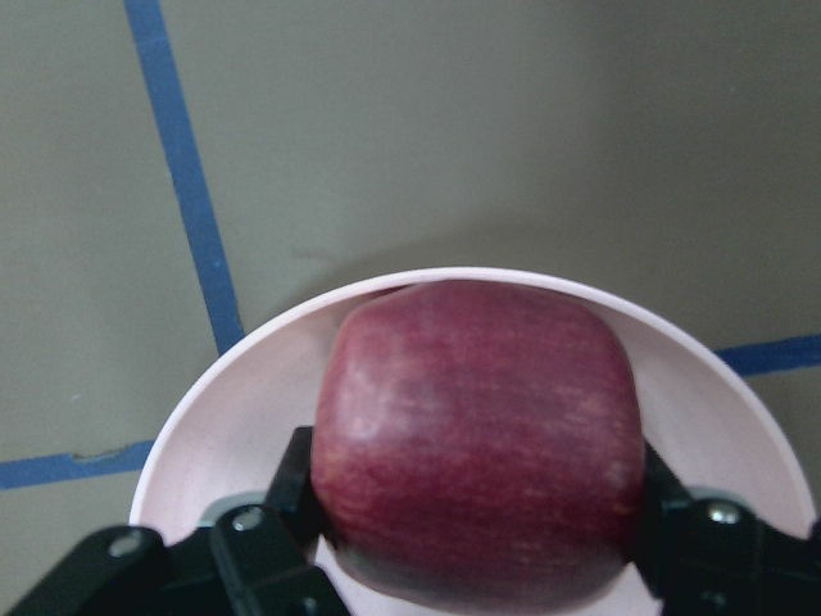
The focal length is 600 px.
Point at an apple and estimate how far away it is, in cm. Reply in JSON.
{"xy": [477, 454], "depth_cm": 11.4}
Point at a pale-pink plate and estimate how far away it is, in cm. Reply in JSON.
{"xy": [221, 443], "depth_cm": 17.8}
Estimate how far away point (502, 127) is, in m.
0.169
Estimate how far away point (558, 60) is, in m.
0.164
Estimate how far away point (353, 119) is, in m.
0.171
